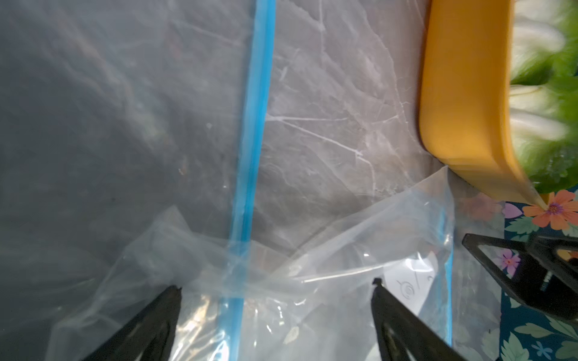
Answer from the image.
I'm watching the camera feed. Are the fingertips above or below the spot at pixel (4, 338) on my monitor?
above
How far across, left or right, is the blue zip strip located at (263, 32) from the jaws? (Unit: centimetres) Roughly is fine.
left by 1
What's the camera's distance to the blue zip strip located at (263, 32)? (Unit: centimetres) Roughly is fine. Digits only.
13
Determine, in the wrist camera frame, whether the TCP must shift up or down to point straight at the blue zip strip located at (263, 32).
up
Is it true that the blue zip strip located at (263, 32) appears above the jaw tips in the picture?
yes
